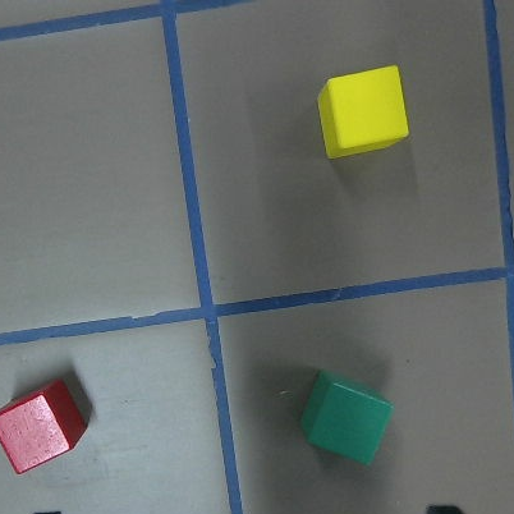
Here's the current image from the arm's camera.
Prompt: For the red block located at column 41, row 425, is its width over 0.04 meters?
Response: yes

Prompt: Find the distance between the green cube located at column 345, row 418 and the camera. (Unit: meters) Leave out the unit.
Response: 0.436

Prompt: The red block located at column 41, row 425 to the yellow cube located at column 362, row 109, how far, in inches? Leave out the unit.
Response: 12.9

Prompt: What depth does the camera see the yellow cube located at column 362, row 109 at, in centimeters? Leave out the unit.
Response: 41.6

